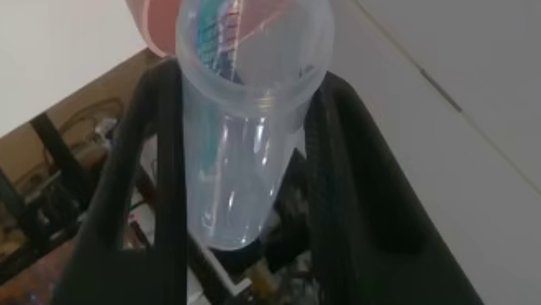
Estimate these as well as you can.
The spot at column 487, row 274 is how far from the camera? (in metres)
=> Somewhere near 0.572 metres.
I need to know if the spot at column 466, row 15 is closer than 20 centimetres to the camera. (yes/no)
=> No
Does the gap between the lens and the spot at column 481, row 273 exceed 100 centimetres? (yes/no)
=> No
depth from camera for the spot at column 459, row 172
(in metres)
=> Maybe 0.500 metres.
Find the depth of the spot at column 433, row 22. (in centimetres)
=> About 40.5 centimetres.
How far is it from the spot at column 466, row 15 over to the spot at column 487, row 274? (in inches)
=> 11.8 inches or so.
